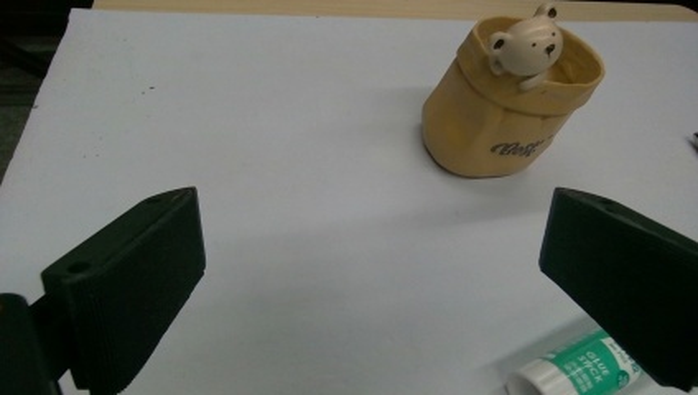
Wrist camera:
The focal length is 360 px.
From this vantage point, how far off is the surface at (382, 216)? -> Approx. 21.2 centimetres.
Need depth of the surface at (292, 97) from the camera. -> Approx. 26.3 centimetres.
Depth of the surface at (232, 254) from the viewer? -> Approx. 18.4 centimetres.
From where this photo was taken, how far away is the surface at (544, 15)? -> Approx. 16.4 centimetres.
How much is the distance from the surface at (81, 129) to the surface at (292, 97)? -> Approx. 13.5 centimetres.
